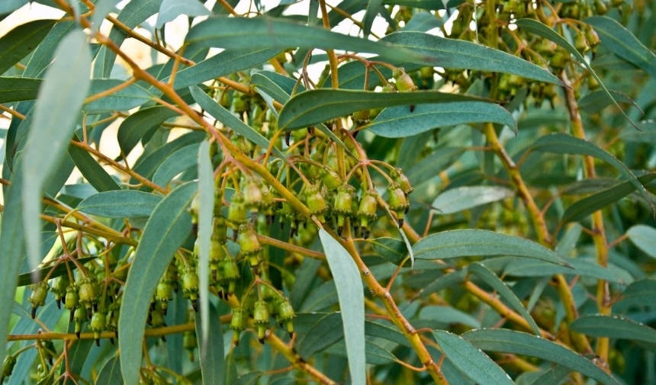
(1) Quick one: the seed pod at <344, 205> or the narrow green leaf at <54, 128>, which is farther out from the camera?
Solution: The seed pod
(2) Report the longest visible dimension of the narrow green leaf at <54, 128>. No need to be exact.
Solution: 7 cm
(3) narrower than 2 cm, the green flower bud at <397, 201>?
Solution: Yes
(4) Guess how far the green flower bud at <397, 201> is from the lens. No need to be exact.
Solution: 44 cm
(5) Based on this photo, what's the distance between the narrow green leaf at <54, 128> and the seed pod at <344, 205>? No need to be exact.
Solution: 15 cm
